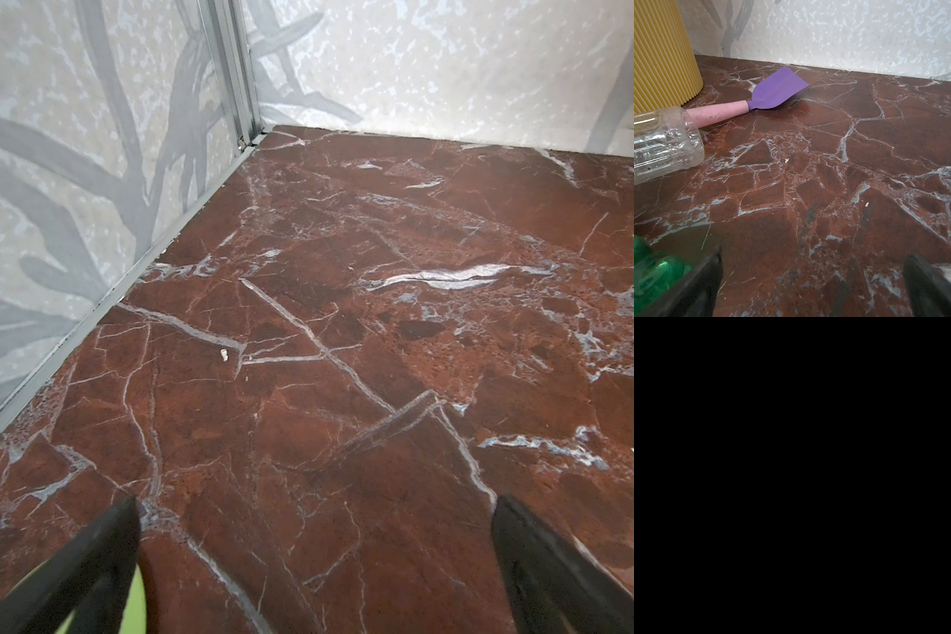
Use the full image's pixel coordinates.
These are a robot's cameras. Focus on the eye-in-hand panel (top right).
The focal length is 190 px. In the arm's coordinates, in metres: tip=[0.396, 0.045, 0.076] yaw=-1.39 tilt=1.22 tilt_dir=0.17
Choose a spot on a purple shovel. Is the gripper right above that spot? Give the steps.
Purple shovel: at (779, 88)
Going straight down, the gripper lands at: (807, 290)
Error right in the image ≈ -0.045 m
Error up in the image ≈ 0.240 m
Image right, in the arm's axes = (cos(yaw), sin(yaw)) = (cos(-1.39), sin(-1.39)) = (0.180, -0.984)
Image up, in the arm's axes = (-sin(yaw), cos(yaw)) = (0.984, 0.180)
Move = error right × image right + error up × image up = -0.045 × (0.180, -0.984) + 0.240 × (0.984, 0.180) = (0.228, 0.087) m
Target = tip + move = (0.396, 0.045) + (0.228, 0.087) = (0.624, 0.132) m
Distance to move = √(0.228² + 0.087²) = 0.244 m
Lined up (within 0.02 m)? 0.244 ≥ 0.02, so no
